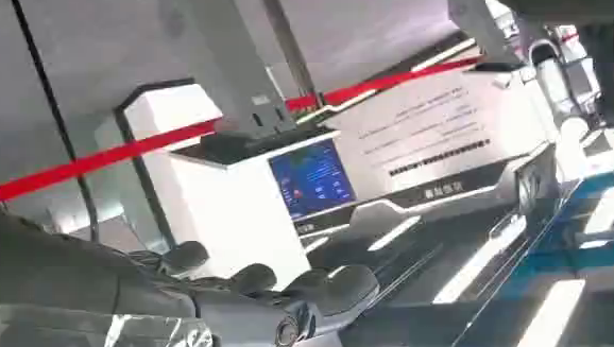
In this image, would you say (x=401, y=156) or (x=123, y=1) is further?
(x=401, y=156)

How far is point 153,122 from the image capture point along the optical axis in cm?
341.0

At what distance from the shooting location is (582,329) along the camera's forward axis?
3036mm

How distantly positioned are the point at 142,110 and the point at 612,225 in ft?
12.815

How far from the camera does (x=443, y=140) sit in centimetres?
682.1

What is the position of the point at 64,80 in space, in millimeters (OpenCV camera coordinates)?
(-1464, -564, 2634)

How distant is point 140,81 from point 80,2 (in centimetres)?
124.4

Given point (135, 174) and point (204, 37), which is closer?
point (204, 37)

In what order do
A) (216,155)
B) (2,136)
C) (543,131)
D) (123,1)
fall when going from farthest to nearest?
(543,131), (2,136), (123,1), (216,155)

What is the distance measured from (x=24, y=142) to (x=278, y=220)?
2.032 metres

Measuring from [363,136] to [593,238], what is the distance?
12.889ft

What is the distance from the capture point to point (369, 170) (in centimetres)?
749.3

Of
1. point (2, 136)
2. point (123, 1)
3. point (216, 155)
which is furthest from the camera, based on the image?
point (2, 136)

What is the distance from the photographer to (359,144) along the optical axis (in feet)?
24.597

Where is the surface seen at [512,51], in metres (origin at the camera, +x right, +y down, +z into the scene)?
(1.312, -0.788, 3.060)

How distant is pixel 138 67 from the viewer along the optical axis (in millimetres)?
2965

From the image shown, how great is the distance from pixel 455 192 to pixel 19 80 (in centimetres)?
586.3

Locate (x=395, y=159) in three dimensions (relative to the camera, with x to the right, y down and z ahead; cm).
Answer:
(134.5, -21.6, 724.5)

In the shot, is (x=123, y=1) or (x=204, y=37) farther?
(x=123, y=1)

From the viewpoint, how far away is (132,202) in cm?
375.1

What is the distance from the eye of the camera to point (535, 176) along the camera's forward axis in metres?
4.434

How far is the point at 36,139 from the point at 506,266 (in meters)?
3.981

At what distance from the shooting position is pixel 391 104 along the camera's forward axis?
279.63 inches
